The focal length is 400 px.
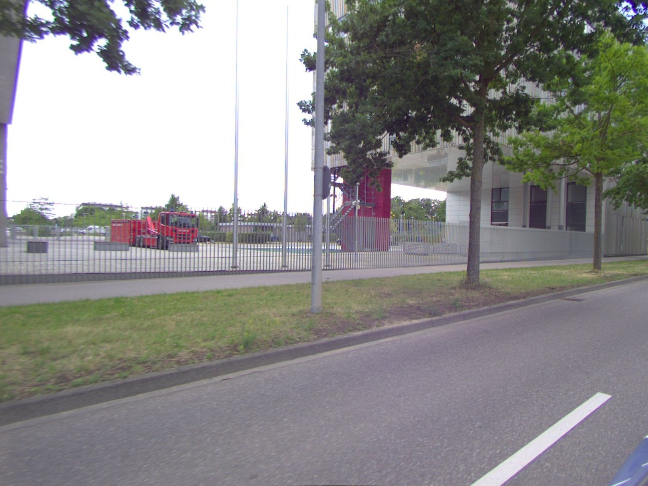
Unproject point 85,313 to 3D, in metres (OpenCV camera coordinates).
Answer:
(-4.07, 1.16, 7.02)

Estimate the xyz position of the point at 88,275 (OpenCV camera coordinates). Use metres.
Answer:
(-6.32, 0.84, 11.01)

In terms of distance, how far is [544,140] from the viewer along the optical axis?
51.1ft

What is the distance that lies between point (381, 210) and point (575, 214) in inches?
815

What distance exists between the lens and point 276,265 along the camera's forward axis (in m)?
16.4

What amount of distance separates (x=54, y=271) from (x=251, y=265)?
6.71 metres

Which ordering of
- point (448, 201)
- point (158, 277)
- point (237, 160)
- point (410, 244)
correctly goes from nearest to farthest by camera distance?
point (158, 277), point (237, 160), point (410, 244), point (448, 201)

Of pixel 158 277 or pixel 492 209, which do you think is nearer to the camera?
pixel 158 277

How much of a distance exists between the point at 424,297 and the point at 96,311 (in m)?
6.62

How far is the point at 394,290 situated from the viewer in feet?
34.5

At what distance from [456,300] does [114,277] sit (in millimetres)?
9132

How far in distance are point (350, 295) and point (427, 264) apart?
1148cm

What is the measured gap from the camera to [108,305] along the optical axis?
7.78 metres

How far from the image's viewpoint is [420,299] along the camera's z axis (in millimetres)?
8954

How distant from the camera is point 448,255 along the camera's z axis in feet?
69.7

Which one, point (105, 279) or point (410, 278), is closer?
point (105, 279)

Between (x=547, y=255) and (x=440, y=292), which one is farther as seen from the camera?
(x=547, y=255)

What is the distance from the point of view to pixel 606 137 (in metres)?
17.5

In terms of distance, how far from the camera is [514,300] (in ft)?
29.9

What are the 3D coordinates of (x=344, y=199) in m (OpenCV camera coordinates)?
(1.99, -4.09, 38.79)

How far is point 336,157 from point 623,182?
1987cm

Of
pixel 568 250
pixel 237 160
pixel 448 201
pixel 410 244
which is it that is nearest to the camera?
pixel 237 160

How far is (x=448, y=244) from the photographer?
2124cm
